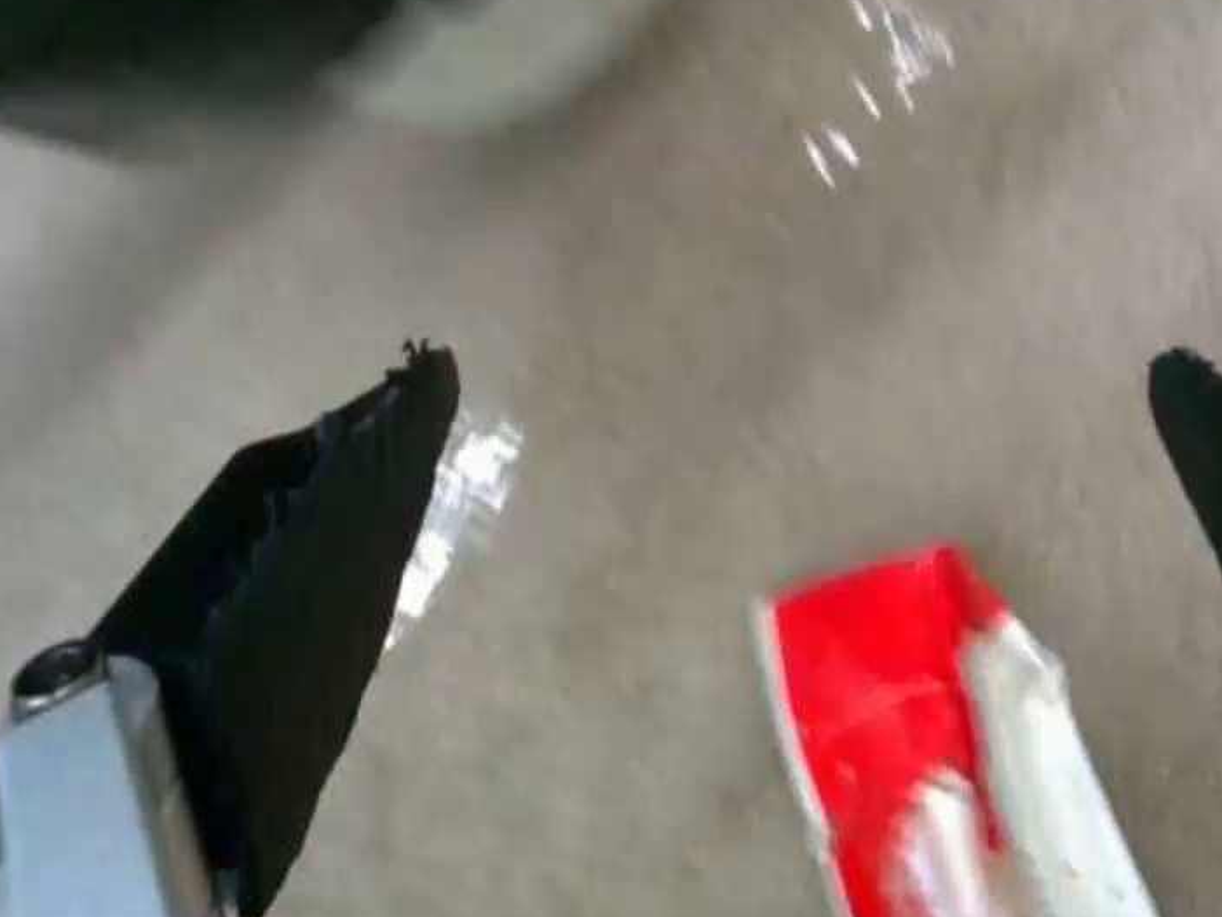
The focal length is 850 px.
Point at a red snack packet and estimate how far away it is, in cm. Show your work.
Location: (928, 736)
Edge pixels: (803, 818), (1076, 722)
Span in pixels = √((1076 − 803)² + (818 − 722)²) = 289 px
Physical span ≈ 8.6 cm
Depth = focal length × physical span / span in pixels = 850 × 8.6 / 289 = 25.3 cm
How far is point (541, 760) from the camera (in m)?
0.311
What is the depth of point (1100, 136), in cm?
31.7
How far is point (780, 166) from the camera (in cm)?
34.6
